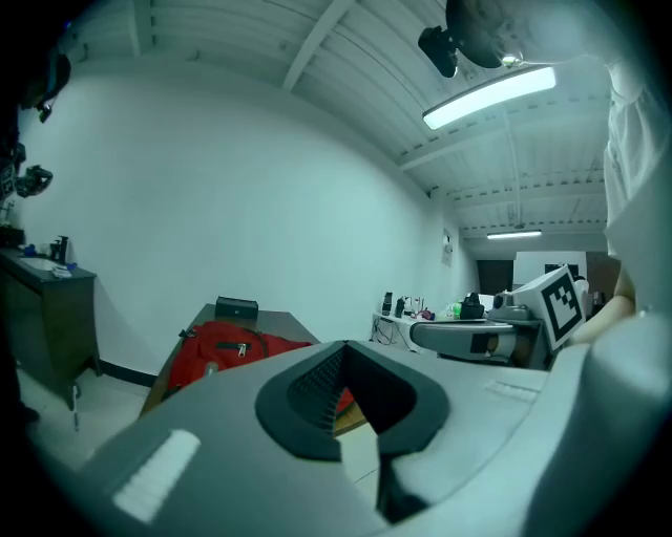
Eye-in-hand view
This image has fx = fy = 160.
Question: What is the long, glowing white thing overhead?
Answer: A ceiling light.

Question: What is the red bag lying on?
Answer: The red bag is lying on a table.

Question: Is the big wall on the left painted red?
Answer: No, the wall is a pale, whitish colour.

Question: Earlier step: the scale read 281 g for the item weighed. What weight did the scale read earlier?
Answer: 281 g

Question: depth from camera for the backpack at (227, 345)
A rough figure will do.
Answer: 31 cm.

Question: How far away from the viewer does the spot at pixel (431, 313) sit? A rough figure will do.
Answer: 160 cm.

